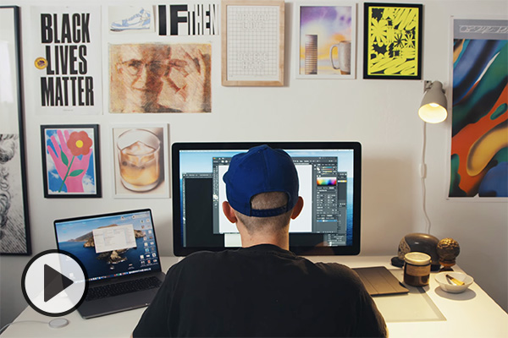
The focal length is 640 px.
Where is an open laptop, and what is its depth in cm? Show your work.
Position in the image: (113, 258)
Edges: (92, 215), (137, 307)
Size in pixels = sqrt((137 - 92)**2 + (307 - 215)**2) = 102 px
Physical size ~ 34.6 cm
Depth = focal length * physical size / size in pixels = 640 * 34.6 / 102 = 217.1 cm
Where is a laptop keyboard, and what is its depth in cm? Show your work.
Position in the image: (122, 288)
Edges: (86, 295), (160, 280)
Size in pixels = sqrt((160 - 86)**2 + (295 - 280)**2) = 76 px
Physical size ~ 24.8 cm
Depth = focal length * physical size / size in pixels = 640 * 24.8 / 76 = 208.8 cm
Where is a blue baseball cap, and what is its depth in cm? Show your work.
Position in the image: (261, 179)
Edges: (226, 188), (295, 171)
Size in pixels = sqrt((295 - 226)**2 + (188 - 171)**2) = 71 px
Physical size ~ 19.1 cm
Depth = focal length * physical size / size in pixels = 640 * 19.1 / 71 = 172.2 cm
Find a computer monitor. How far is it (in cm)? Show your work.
Position in the image: (315, 189)
Edges: (173, 196), (359, 196)
Size in pixels = 359 - 173 = 186 px
Physical size ~ 63.6 cm
Depth = focal length * physical size / size in pixels = 640 * 63.6 / 186 = 218.8 cm
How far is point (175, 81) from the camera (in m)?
2.407
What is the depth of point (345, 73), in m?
2.415
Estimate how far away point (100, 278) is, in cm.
215.8
